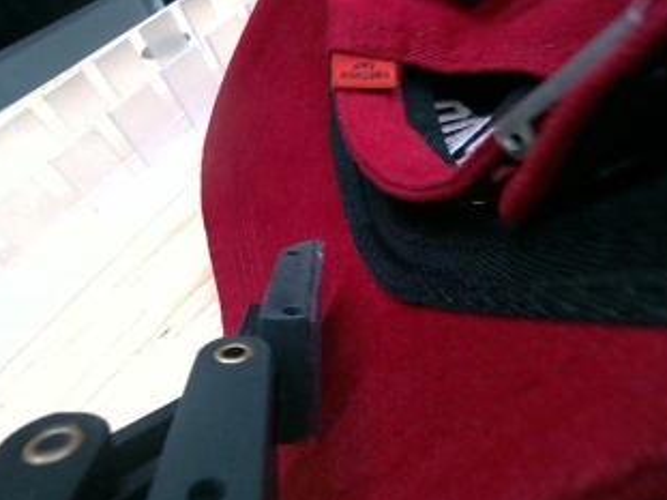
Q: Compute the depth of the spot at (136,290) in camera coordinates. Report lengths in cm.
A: around 24 cm
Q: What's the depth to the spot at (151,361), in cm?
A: around 21 cm
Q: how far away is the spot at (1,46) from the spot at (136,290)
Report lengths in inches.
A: around 72 in
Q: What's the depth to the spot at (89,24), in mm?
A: around 1669 mm
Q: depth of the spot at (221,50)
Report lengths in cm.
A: around 28 cm
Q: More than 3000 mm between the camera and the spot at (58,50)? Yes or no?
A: no
